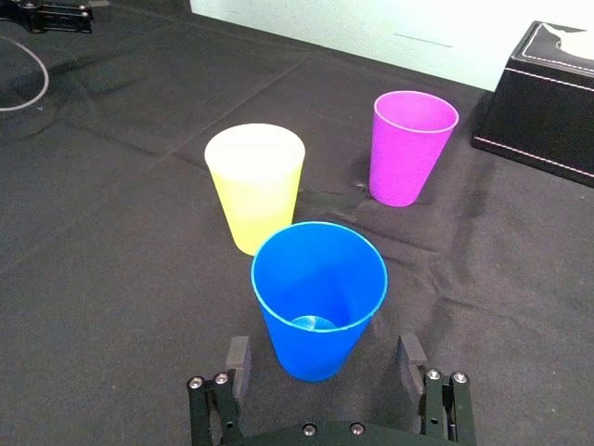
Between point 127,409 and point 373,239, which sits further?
point 373,239

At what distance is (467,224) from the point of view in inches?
12.22

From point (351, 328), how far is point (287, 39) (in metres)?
0.554

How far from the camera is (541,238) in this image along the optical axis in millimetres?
302

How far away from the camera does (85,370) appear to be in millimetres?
217

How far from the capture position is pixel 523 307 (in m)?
0.256

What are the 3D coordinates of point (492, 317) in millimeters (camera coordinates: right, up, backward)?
(131, -61, -249)

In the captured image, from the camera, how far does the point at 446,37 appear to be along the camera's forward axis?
70.3 cm

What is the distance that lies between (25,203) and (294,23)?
752 mm

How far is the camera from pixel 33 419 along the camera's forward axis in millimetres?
198

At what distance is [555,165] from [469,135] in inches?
3.59

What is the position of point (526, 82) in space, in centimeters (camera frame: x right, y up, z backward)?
(20.4, 13.2, -32.6)

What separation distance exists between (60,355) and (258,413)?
5.02 inches

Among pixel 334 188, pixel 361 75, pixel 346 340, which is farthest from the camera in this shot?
pixel 361 75

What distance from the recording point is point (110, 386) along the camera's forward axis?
211 mm

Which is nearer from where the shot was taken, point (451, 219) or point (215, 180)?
point (215, 180)

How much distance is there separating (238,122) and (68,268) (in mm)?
231

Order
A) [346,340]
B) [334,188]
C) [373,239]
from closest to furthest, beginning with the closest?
[346,340] < [373,239] < [334,188]

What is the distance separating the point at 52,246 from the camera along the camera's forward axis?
0.919ft

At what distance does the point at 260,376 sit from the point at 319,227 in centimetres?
9.8

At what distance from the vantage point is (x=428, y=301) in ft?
0.840

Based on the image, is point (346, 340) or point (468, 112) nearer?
point (346, 340)

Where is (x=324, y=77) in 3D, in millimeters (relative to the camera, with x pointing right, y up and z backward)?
(32, 205, -495)
